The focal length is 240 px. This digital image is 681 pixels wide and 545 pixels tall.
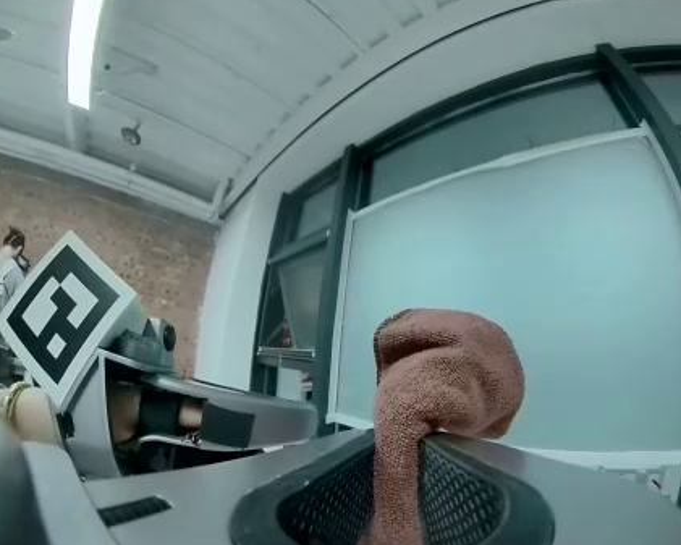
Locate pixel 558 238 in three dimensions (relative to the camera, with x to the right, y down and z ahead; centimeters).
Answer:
(77.1, -15.8, 66.7)

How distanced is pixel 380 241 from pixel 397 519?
4.370 feet

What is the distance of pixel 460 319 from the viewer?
4.08 inches

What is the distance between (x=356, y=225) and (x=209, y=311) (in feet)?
5.880

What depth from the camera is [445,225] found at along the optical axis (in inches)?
41.99

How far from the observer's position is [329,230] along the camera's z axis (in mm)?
1610

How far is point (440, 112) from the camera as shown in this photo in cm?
130.6

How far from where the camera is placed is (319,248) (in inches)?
66.80

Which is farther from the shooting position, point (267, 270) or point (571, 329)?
point (267, 270)

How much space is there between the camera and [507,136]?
1015mm

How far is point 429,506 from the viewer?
2.57 inches

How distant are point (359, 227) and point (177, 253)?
228.8 centimetres

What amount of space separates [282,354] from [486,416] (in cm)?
172.9

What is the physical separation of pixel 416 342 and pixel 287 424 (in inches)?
4.08

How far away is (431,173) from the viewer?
51.94 inches

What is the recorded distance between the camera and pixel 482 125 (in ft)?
3.774

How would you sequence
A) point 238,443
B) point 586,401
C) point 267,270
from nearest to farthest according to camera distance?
point 238,443 → point 586,401 → point 267,270

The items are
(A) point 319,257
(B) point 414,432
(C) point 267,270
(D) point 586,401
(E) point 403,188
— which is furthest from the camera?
(C) point 267,270

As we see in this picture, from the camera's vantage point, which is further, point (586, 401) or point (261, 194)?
point (261, 194)

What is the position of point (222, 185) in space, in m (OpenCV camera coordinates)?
(-1.321, -0.976, 2.689)

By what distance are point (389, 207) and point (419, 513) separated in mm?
1427

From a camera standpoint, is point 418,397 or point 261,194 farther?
point 261,194

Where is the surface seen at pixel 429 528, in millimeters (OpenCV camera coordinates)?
(30, 103, 62)
